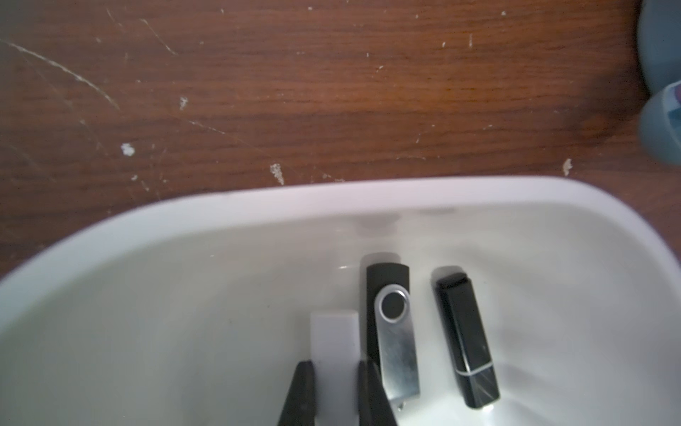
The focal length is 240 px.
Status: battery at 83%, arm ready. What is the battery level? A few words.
83%

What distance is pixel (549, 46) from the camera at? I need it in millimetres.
139 mm

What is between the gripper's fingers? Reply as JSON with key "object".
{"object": "white rectangular stick"}

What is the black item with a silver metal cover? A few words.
A swivel USB flash drive

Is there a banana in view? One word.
No

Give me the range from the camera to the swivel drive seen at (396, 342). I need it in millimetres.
97 mm

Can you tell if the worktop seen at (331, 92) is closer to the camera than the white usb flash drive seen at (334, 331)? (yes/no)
no

